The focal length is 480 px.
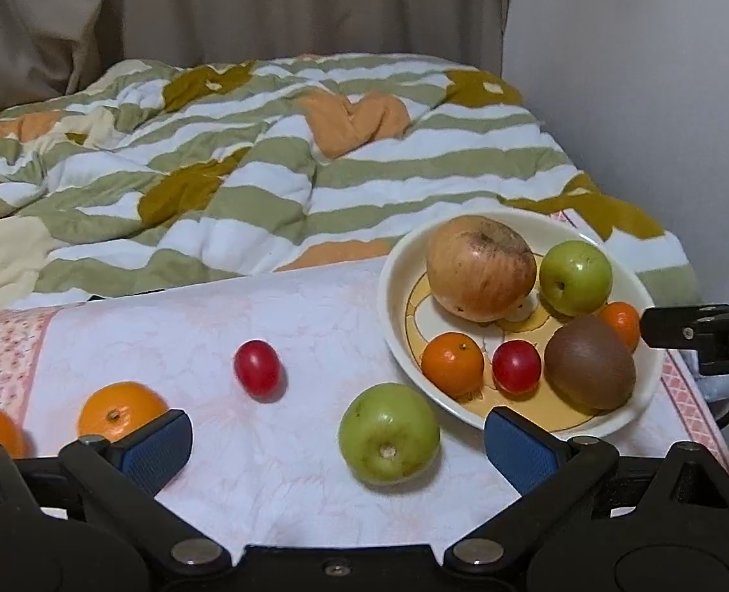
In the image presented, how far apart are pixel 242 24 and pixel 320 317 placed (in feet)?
3.972

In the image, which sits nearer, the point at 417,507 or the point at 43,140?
the point at 417,507

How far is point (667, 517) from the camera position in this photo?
0.063 metres

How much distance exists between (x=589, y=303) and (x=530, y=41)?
1071mm

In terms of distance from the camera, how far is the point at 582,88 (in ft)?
3.092

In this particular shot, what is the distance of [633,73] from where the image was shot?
0.764m

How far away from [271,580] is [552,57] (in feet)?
4.102

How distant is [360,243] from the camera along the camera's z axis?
610 mm

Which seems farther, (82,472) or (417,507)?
(417,507)

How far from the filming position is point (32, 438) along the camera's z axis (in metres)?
0.255

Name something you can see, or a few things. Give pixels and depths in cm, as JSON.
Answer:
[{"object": "green apple", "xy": [389, 433], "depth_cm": 22.9}, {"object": "pink cloth", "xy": [186, 334], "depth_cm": 32.0}, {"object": "white wall", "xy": [692, 52], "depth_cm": 60.0}, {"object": "red grape tomato", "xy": [258, 367], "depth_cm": 27.9}]

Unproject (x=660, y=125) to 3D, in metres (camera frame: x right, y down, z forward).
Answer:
(0.565, -0.323, 0.739)

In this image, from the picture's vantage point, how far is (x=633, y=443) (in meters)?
0.266

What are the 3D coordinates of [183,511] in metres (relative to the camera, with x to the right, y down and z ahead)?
(-0.100, 0.121, 0.235)

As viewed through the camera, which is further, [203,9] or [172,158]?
[203,9]

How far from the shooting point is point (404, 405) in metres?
0.236

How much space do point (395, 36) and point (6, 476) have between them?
1.510 m

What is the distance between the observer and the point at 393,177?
78.9cm
